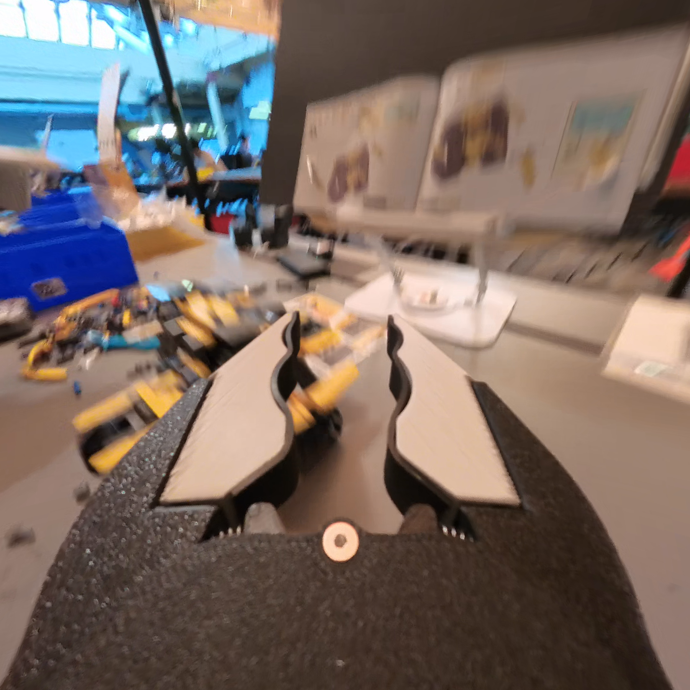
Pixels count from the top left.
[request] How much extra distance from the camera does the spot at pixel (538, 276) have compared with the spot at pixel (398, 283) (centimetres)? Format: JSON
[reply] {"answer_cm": 192.6}
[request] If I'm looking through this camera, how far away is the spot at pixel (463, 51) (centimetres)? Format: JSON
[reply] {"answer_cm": 29.7}
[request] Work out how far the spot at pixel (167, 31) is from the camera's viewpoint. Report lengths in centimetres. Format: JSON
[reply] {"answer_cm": 487.5}
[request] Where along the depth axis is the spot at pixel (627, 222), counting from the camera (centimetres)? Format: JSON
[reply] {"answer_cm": 24.9}
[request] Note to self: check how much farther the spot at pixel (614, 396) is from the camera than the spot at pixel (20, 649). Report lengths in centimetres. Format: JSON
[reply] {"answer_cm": 14.2}
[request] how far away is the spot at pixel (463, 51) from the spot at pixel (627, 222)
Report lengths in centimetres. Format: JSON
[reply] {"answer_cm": 22.2}
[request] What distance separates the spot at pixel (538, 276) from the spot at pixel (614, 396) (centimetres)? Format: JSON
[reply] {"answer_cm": 257.9}
